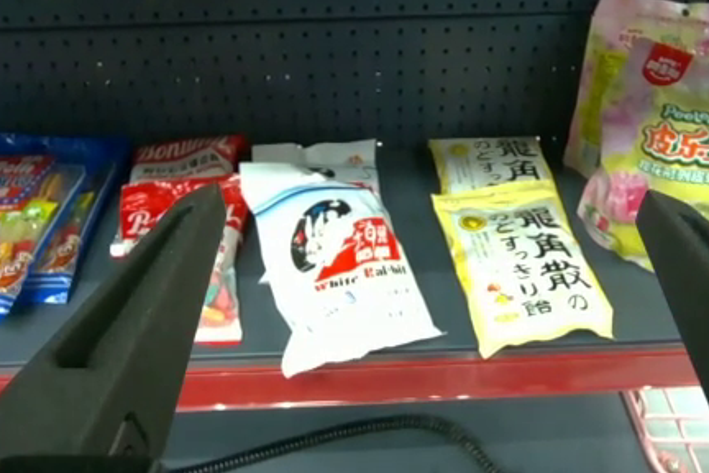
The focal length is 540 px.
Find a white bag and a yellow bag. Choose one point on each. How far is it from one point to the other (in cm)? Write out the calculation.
White bag: at (338, 260), depth: about 46.9 cm
Yellow bag: at (517, 260), depth: about 50.1 cm
Gap in the image plane: about 16.2 cm
Depth gap = 50.1 - 46.9 = 3.2 cm
Straight-line distance = sqrt(gap in the image plane^2 + depth gap^2) = sqrt(16.2^2 + 3.2^2) = 16.5 cm
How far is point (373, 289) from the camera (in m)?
0.453
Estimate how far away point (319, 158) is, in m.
0.598
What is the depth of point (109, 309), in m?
0.089
